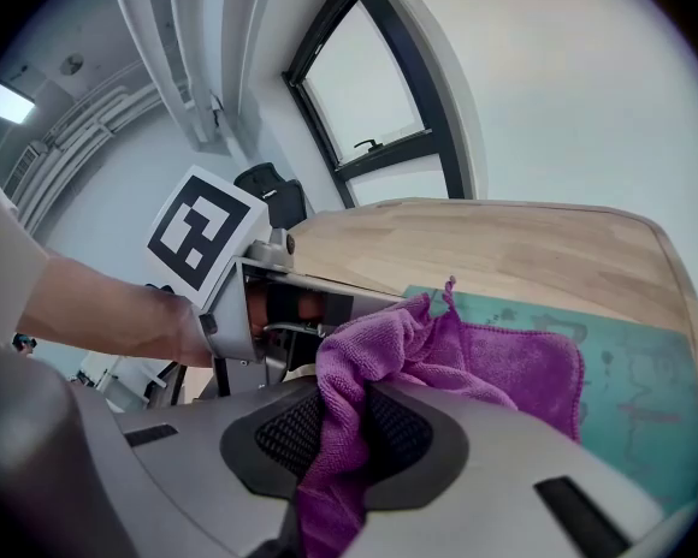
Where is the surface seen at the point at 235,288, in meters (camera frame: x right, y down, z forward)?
(-0.058, 0.004, 0.085)

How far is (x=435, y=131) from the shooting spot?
550 mm

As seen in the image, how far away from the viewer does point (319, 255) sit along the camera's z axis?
0.54m

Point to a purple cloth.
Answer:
(474,358)

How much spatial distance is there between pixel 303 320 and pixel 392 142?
3.371 ft

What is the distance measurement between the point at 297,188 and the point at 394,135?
69.2 centimetres

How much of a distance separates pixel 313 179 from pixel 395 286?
4.127 feet

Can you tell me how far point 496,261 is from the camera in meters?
0.19

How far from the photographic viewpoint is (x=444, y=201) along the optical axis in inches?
16.29

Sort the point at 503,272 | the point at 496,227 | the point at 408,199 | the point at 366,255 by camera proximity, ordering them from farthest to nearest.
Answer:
the point at 408,199 → the point at 366,255 → the point at 496,227 → the point at 503,272

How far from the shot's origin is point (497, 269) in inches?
7.09

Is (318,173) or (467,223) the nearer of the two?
(467,223)

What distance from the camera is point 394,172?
2.995ft

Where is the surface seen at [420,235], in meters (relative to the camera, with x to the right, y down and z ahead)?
(0.138, -0.086, 0.335)

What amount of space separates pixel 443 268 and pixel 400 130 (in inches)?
34.73

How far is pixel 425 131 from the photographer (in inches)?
23.59

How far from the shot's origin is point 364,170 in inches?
42.00

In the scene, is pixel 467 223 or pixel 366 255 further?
pixel 366 255
